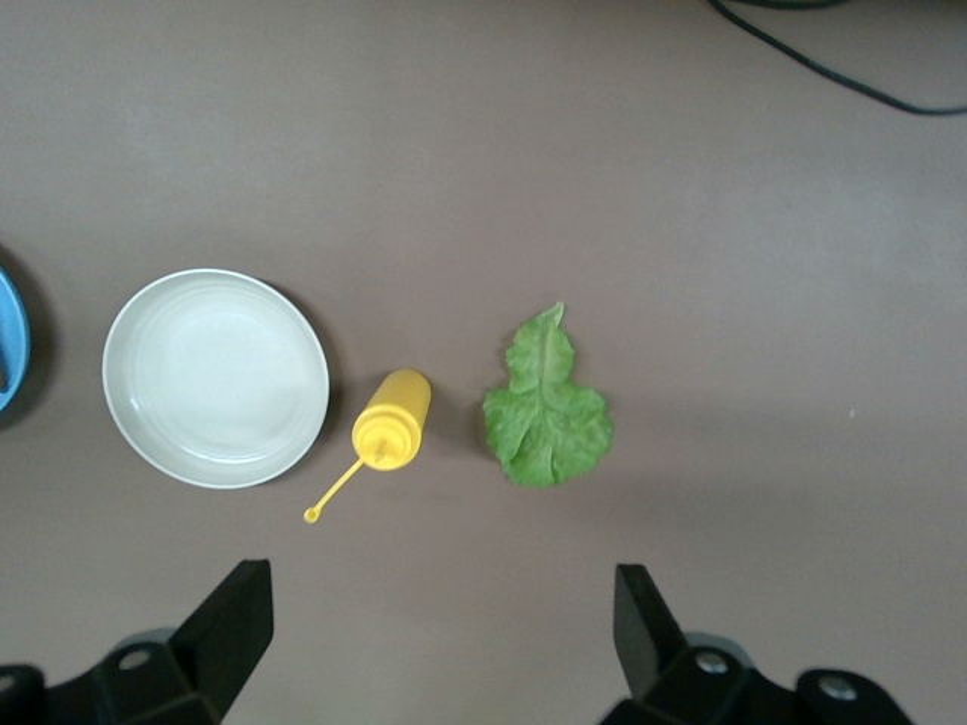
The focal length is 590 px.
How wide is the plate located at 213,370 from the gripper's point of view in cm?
19.9 cm

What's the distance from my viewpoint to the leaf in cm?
53.6 cm

